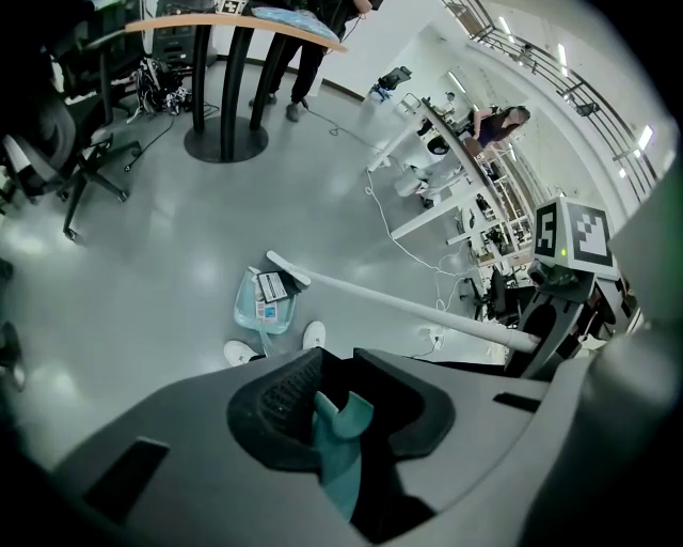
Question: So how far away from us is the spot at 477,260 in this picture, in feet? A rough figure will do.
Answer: Approx. 8 ft

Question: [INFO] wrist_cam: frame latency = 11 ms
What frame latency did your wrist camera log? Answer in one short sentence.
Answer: The logged frame latency was 11 ms.

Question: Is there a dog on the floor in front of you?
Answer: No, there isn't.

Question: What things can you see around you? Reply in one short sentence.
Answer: I can see a wooden-topped table, office chairs, people, cables, a long white pole, black-and-white square markers, white shoes and a pale blue tray-like object on the floor.

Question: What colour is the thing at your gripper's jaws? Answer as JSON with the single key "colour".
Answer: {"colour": "teal"}

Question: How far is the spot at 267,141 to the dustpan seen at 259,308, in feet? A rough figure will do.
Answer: Approx. 4 ft

